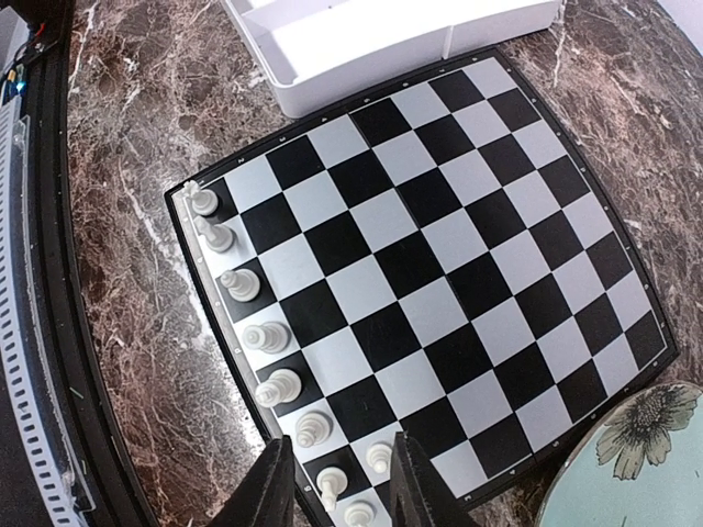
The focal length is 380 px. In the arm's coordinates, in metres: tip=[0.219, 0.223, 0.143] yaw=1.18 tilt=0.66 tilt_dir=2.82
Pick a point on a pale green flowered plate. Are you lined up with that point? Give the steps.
Pale green flowered plate: pixel (633, 474)
Where the gripper would land if it went straight down: (354, 397)
Offset right in the image ≈ 0.204 m
Offset up in the image ≈ -0.080 m
Image right, in the arm's axes = (cos(yaw), sin(yaw)) = (cos(1.18), sin(1.18)) = (0.381, 0.925)
Image up, in the arm's axes = (-sin(yaw), cos(yaw)) = (-0.925, 0.381)
Move = offset right * image right + offset up * image up = 0.204 * (0.381, 0.925) + (-0.080) * (-0.925, 0.381) = (0.152, 0.158) m
Goal = tip + move = (0.219, 0.223) + (0.152, 0.158) = (0.371, 0.381) m
Distance to move = sqrt(0.152^2 + 0.158^2) = 0.219 m
Lined up (within 0.02 m)? 0.219 >= 0.02, so no
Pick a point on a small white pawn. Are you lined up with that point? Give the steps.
Small white pawn: pixel (243, 284)
Where the gripper would land if it went straight down: (354, 397)
Offset right in the image ≈ -0.062 m
Offset up in the image ≈ 0.064 m
Image right, in the arm's axes = (cos(yaw), sin(yaw)) = (cos(1.18), sin(1.18)) = (0.381, 0.925)
Image up, in the arm's axes = (-sin(yaw), cos(yaw)) = (-0.925, 0.381)
Move = offset right * image right + offset up * image up = -0.062 * (0.381, 0.925) + 0.064 * (-0.925, 0.381) = (-0.083, -0.033) m
Goal = tip + move = (0.219, 0.223) + (-0.083, -0.033) = (0.136, 0.190) m
Distance to move = sqrt((-0.083)^2 + (-0.033)^2) = 0.089 m
Lined up (within 0.02 m)? 0.089 >= 0.02, so no
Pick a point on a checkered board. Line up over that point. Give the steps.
Checkered board: pixel (437, 247)
Where the gripper would land if it went straight down: (354, 397)
Offset right in the image ≈ 0.051 m
Offset up in the image ≈ 0.087 m
Image right, in the arm's axes = (cos(yaw), sin(yaw)) = (cos(1.18), sin(1.18)) = (0.381, 0.925)
Image up, in the arm's axes = (-sin(yaw), cos(yaw)) = (-0.925, 0.381)
Move = offset right * image right + offset up * image up = 0.051 * (0.381, 0.925) + 0.087 * (-0.925, 0.381) = (-0.061, 0.080) m
Goal = tip + move = (0.219, 0.223) + (-0.061, 0.080) = (0.158, 0.303) m
Distance to move = sqrt((-0.061)^2 + 0.080^2) = 0.101 m
Lined up before the move (within 0.02 m)? 0.101 >= 0.02, so no
